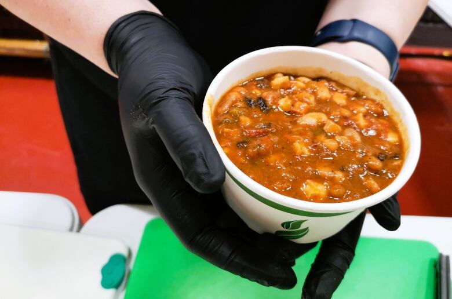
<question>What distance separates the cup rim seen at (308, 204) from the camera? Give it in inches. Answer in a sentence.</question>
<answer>The camera depth at the cup rim seen at (308, 204) is 9.9 inches.</answer>
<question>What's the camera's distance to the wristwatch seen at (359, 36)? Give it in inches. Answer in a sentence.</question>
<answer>Seen from the camera, the wristwatch seen at (359, 36) lies at a depth of 14.8 inches.</answer>
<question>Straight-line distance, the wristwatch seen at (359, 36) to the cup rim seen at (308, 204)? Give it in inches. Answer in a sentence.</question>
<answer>The estimated distance from the cup rim seen at (308, 204) to the wristwatch seen at (359, 36) is 6.8 inches.</answer>
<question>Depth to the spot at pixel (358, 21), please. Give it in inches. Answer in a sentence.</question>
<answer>The z-distance from the camera to the spot at pixel (358, 21) is 15.1 inches.</answer>
